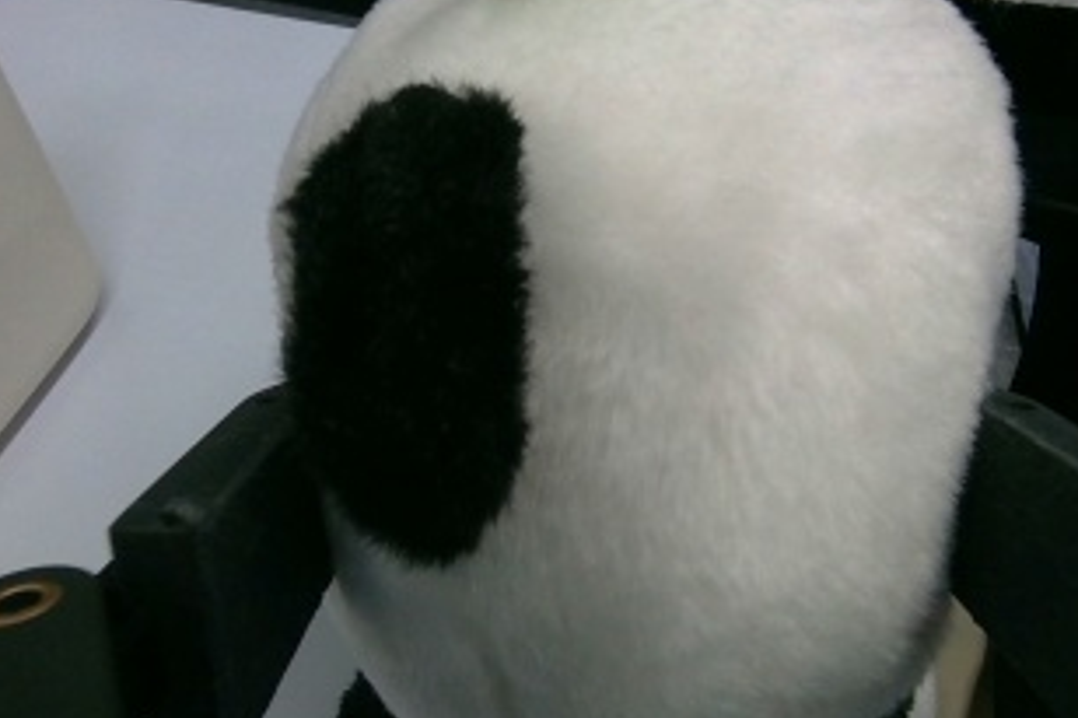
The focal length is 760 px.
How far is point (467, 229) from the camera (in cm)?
7.0
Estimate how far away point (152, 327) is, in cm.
30.3
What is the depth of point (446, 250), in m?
0.070
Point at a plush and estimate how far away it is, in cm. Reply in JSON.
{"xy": [698, 383], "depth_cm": 7.9}
